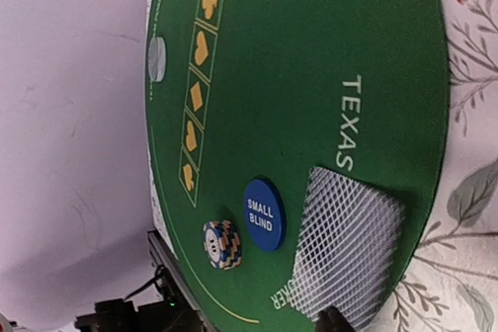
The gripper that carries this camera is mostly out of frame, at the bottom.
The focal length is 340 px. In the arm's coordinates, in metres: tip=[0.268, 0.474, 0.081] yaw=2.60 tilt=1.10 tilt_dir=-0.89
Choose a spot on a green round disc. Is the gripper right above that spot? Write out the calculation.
Green round disc: at (299, 24)
Spot straight below the gripper: (401, 264)
Error right in the image ≈ -0.066 m
Error up in the image ≈ 0.108 m
Image right, in the arm's axes = (cos(yaw), sin(yaw)) = (cos(2.60), sin(2.60)) = (-0.857, 0.516)
Image up, in the arm's axes = (-sin(yaw), cos(yaw)) = (-0.516, -0.857)
Move = error right × image right + error up × image up = -0.066 × (-0.857, 0.516) + 0.108 × (-0.516, -0.857) = (0.001, -0.127) m
Target = tip + move = (0.268, 0.474) + (0.001, -0.127) = (0.269, 0.347) m
Distance to move = √(0.001² + (-0.127)²) = 0.127 m
Lined up (within 0.02 m)? 0.127 ≥ 0.02, so no
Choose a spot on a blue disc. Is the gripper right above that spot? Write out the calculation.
Blue disc: at (265, 218)
Spot straight below the gripper: (401, 264)
Error right in the image ≈ -0.101 m
Error up in the image ≈ -0.006 m (measured in the arm's xy plane; from this camera angle, the point appears above the landing spot)
Image right, in the arm's axes = (cos(yaw), sin(yaw)) = (cos(2.60), sin(2.60)) = (-0.857, 0.516)
Image up, in the arm's axes = (-sin(yaw), cos(yaw)) = (-0.516, -0.857)
Move = error right × image right + error up × image up = -0.101 × (-0.857, 0.516) + (-0.006) × (-0.516, -0.857) = (0.090, -0.047) m
Target = tip + move = (0.268, 0.474) + (0.090, -0.047) = (0.358, 0.427) m
Distance to move = √(0.090² + (-0.047)²) = 0.102 m
Lined up (within 0.02 m)? 0.102 ≥ 0.02, so no
